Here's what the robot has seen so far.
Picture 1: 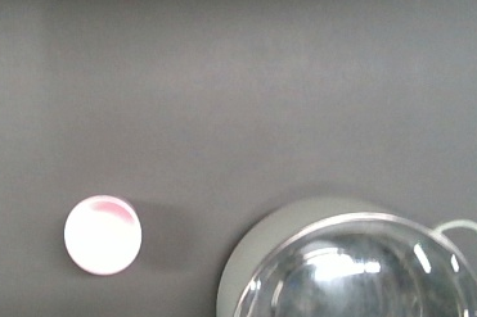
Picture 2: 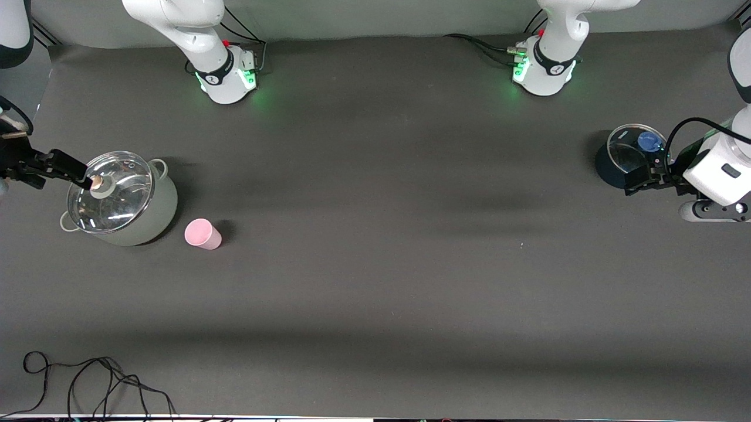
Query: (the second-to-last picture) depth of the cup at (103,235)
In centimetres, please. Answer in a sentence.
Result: The camera is 52.6 cm from the cup at (103,235).
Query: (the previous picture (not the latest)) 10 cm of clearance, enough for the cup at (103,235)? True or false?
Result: True.
